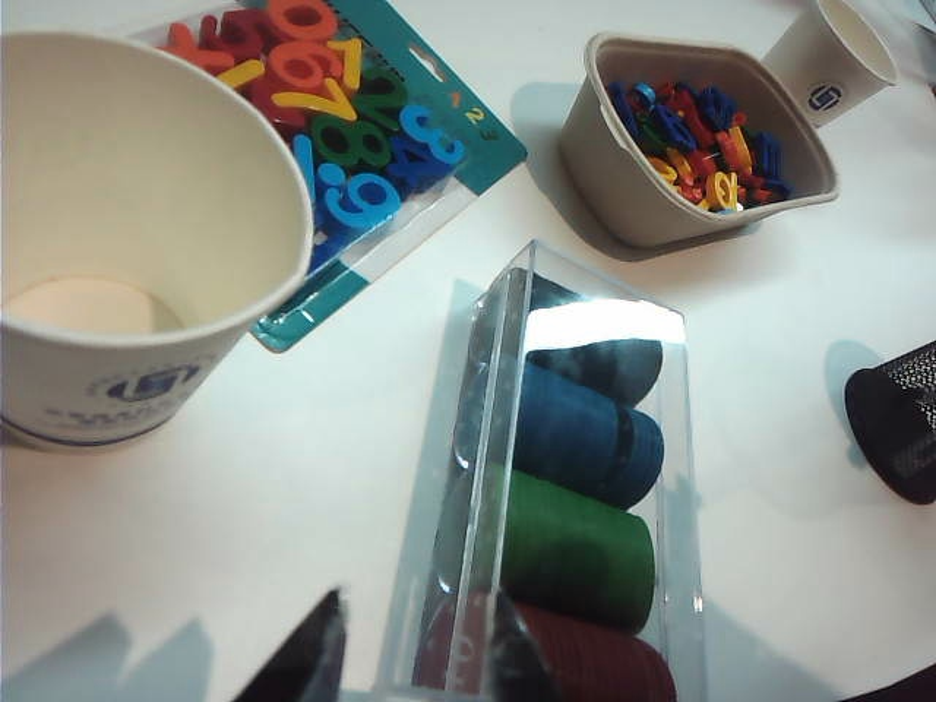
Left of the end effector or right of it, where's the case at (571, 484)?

right

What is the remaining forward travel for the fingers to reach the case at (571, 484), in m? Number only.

0.105

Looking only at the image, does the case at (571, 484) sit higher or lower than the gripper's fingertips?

higher

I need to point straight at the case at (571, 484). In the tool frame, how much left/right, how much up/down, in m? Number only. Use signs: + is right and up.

0.038, -0.064

